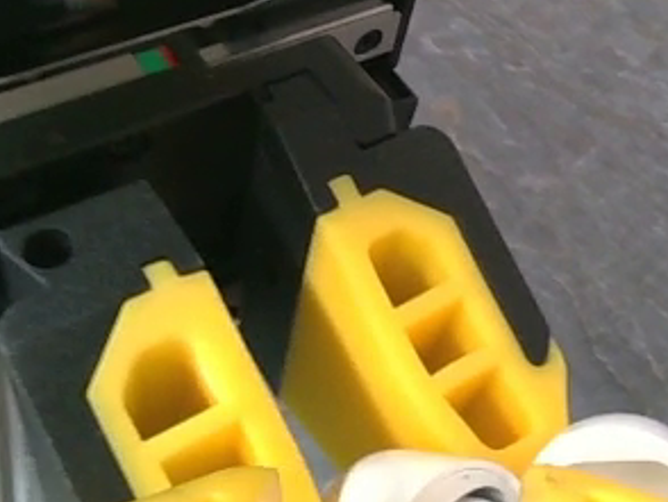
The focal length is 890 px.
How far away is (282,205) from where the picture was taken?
133 millimetres

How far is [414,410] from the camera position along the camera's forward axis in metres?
0.121

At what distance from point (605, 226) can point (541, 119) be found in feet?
0.278

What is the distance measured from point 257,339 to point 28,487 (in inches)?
12.58

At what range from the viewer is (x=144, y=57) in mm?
129

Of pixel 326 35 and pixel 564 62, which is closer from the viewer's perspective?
pixel 326 35

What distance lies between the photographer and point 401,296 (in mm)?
133

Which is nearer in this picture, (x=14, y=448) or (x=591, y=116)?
(x=14, y=448)

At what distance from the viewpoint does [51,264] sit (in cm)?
11.9

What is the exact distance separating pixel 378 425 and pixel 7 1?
7.5 centimetres

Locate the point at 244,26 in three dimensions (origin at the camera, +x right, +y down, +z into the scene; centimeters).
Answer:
(-1.4, -3.6, 14.0)

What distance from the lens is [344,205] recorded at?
12.5 centimetres

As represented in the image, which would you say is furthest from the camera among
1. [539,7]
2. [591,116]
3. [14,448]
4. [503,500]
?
[539,7]

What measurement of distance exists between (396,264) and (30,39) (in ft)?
0.194

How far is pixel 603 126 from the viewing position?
52.7 centimetres

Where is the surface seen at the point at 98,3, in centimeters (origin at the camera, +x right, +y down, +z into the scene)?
(-2.4, -2.6, 9.3)

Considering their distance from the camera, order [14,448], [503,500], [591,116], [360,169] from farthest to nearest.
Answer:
1. [591,116]
2. [14,448]
3. [360,169]
4. [503,500]

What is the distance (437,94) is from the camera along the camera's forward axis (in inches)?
21.78

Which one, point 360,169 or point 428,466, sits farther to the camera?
point 360,169

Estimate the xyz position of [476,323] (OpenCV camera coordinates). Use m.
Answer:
(0.020, 0.010, 0.127)

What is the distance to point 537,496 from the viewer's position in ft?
0.280

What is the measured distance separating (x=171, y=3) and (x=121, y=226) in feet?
0.103
